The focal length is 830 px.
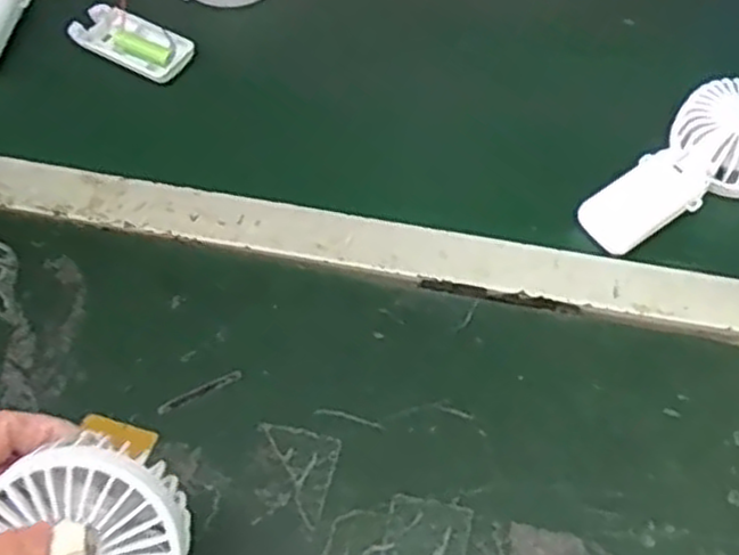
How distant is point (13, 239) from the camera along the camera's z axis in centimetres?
56.6

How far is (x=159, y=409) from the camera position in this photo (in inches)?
19.87

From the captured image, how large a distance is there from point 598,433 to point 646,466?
0.033m

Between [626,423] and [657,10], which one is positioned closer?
[626,423]

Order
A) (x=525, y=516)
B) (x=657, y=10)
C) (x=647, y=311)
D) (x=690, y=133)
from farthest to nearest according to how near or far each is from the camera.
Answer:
(x=657, y=10), (x=690, y=133), (x=647, y=311), (x=525, y=516)

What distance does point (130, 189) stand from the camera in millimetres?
576

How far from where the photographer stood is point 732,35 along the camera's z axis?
0.748 metres

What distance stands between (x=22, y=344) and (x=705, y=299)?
1.415 ft

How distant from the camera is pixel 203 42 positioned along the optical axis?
665 mm

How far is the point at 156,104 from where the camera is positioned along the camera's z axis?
0.653 metres

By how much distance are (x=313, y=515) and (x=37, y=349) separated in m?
0.199

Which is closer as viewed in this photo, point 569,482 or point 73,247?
point 569,482

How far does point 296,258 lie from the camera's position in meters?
0.554

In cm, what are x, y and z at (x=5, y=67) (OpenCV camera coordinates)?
(-27.8, -16.1, 64.6)

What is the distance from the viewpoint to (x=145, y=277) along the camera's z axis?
21.75 inches

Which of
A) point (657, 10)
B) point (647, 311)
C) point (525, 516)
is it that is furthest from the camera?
point (657, 10)

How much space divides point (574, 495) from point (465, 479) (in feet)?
0.206

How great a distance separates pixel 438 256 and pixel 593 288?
4.10 inches

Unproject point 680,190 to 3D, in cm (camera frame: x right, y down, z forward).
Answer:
(21.7, -6.0, 56.6)

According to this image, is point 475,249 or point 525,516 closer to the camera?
point 525,516

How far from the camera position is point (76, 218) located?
1.860 feet

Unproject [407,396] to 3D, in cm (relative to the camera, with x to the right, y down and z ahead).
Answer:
(2.3, 7.1, 51.2)

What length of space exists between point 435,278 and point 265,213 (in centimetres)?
12.4
